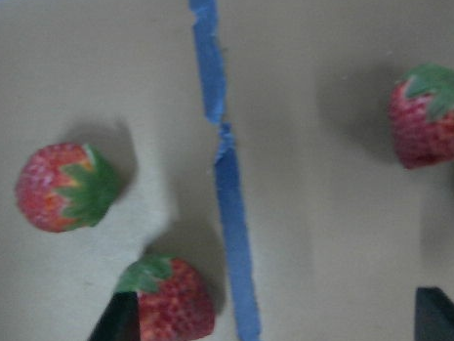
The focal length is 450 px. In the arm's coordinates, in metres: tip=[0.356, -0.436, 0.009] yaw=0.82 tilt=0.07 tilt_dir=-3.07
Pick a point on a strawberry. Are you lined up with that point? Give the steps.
Strawberry: pixel (443, 110)
Where the gripper would land: (273, 287)
Offset right in the picture: about 0.051 m
Offset up in the picture: about 0.067 m
Picture right, in the arm's axes = (cos(yaw), sin(yaw)) = (cos(0.82), sin(0.82)) = (0.682, 0.731)
Picture up, in the arm's axes = (-sin(yaw), cos(yaw)) = (-0.731, 0.682)
Move = offset right * picture right + offset up * picture up = 0.051 * (0.682, 0.731) + 0.067 * (-0.731, 0.682) = (-0.014, 0.083) m
Target = tip + move = (0.356, -0.436) + (-0.014, 0.083) = (0.342, -0.353) m
Length of the move = sqrt((-0.014)^2 + 0.083^2) = 0.084 m
Lined up (within 0.02 m)? 0.084 >= 0.02, so no
